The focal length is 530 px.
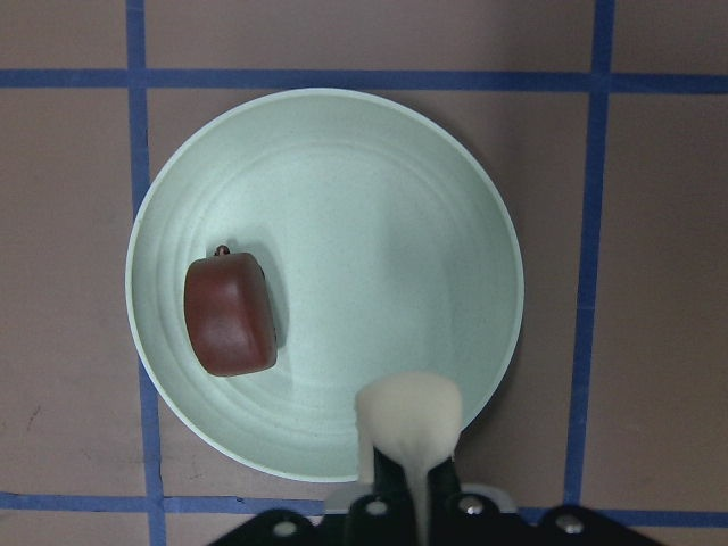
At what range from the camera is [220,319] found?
9.79 inches

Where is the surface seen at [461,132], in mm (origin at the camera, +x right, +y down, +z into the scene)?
(48, -72, 273)

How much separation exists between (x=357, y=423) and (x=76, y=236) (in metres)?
0.205

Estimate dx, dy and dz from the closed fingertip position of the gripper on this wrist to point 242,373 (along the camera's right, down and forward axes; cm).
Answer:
(-7.5, -0.7, 10.4)

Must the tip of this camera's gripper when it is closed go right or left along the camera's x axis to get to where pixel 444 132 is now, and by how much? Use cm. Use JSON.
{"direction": "right", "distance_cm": 2.3}

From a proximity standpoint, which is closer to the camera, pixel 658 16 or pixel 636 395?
pixel 658 16

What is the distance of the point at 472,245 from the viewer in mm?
271

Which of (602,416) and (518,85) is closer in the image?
(518,85)

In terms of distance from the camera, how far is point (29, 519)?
31.0 centimetres

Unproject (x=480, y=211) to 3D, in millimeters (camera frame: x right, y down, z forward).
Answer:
(55, -30, 262)

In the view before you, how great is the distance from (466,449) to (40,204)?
0.889ft

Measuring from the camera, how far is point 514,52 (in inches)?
10.52

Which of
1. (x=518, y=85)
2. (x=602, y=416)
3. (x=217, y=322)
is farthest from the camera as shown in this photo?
(x=602, y=416)

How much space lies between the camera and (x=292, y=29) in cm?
26.9

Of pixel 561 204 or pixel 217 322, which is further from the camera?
pixel 561 204

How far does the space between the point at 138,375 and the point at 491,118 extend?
239 millimetres

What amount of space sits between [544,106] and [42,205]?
272mm

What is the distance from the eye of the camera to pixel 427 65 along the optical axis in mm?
269

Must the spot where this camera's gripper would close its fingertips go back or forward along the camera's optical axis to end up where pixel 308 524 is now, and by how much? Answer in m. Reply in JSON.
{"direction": "back", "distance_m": 0.049}

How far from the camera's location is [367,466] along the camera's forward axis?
0.474 feet

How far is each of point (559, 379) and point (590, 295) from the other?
49mm

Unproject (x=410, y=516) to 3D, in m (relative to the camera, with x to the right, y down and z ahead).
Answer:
(0.009, 0.052, 0.112)

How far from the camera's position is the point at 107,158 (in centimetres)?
28.1

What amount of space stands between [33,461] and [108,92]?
0.215 meters

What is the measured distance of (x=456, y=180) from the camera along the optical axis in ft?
0.858

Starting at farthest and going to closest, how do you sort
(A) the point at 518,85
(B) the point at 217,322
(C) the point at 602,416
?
(C) the point at 602,416 → (A) the point at 518,85 → (B) the point at 217,322

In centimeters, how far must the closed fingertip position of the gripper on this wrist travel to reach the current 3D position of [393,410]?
1.7
